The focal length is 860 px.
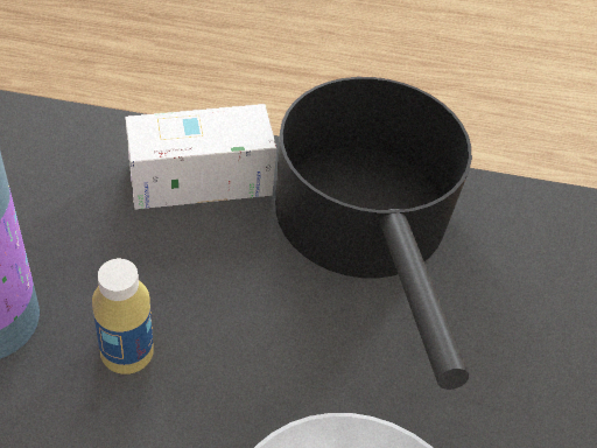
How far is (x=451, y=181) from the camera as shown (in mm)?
823

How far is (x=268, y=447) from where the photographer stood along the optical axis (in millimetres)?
637

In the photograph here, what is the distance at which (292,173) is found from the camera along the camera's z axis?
744 millimetres

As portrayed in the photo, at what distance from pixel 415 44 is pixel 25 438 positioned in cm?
151.6

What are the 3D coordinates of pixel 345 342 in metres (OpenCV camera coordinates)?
(0.040, 0.101, 0.748)

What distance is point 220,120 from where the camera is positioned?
2.664 ft

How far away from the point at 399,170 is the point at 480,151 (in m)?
0.945

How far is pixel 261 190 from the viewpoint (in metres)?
0.838

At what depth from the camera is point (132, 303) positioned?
64.7 centimetres

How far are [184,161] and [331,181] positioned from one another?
15.8 cm

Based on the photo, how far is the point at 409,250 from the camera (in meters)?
0.686

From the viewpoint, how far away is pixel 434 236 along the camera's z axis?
0.783 meters

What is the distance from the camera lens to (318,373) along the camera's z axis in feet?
2.383

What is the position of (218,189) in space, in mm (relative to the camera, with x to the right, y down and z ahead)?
(-76, -33, 823)

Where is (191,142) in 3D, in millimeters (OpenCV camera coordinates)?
(-98, -75, 790)
